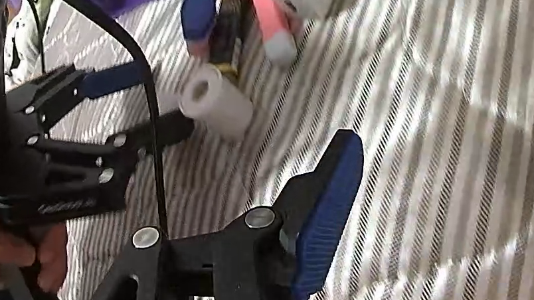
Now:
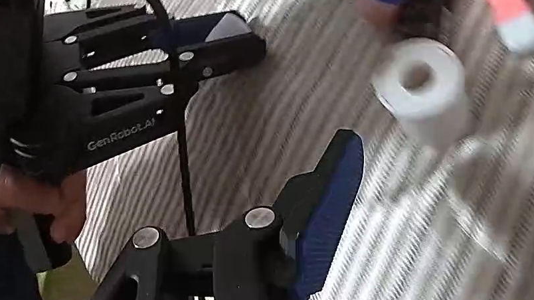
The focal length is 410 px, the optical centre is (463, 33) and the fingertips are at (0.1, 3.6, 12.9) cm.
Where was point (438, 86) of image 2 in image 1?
[208, 94]
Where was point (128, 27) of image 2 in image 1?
[66, 86]
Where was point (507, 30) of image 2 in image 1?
[268, 47]
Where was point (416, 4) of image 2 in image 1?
[218, 38]
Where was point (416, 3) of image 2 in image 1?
[218, 38]
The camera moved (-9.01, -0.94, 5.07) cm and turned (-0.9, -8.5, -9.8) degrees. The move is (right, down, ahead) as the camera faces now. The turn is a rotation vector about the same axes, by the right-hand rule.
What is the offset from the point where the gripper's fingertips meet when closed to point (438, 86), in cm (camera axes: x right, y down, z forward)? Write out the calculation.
Same point in image 1: (208, 94)
Lens distortion: too large to triangulate
Depth by eye ≈ 13.3 cm
Right of the camera = (x − centre x) × depth / focal length = (438 − 463) × 13.3 / 410 = -0.8 cm
Down from the camera = (y − centre y) × depth / focal length = (86 − 33) × 13.3 / 410 = 1.7 cm
Offset = (right, down, depth) − fingertips = (-0.8, 1.7, 13.3) − (0.1, 3.6, 12.9) = (-0.9, -1.9, 0.4) cm
Between the fingers? maybe
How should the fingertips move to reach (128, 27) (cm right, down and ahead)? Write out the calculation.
Same point in image 1: (66, 86)
Lens distortion: too large to triangulate
Depth by eye ≈ 16.5 cm
Right of the camera ≈ -17.9 cm
Down from the camera ≈ -0.3 cm
Offset = (right, down, depth) − fingertips = (-17.9, -0.3, 16.5) − (0.1, 3.6, 12.9) = (-18.0, -3.9, 3.6) cm
Between the fingers? no
